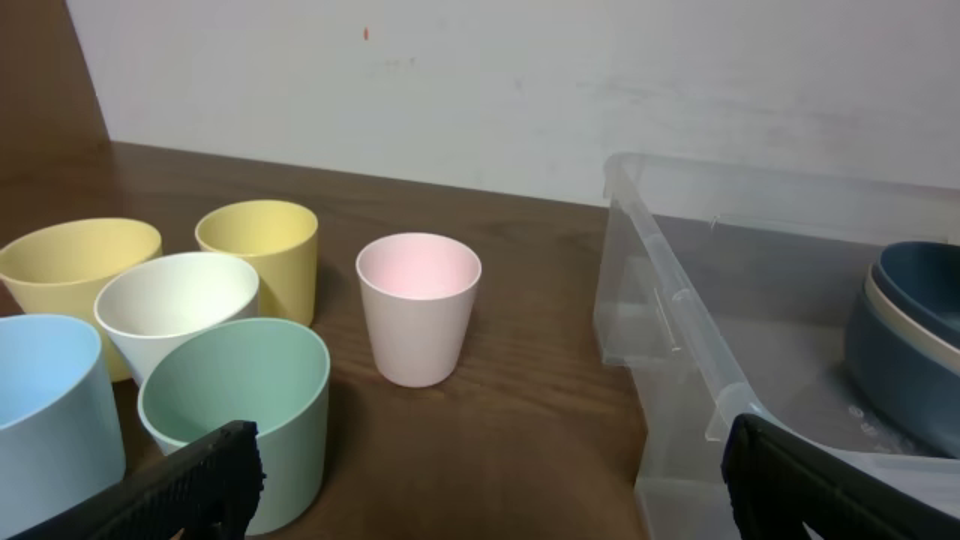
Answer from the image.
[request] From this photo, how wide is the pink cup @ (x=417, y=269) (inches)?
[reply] About 2.7 in, judging by the image.
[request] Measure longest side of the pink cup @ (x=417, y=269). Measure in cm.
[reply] 10.1 cm or so.
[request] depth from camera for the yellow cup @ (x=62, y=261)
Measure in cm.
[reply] 30.3 cm from the camera.
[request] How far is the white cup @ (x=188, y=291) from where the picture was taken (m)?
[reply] Close to 0.291 m.
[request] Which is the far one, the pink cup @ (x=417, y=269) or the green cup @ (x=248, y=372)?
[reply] That would be the pink cup.
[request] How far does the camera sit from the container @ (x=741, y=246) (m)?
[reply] Maybe 0.388 m.
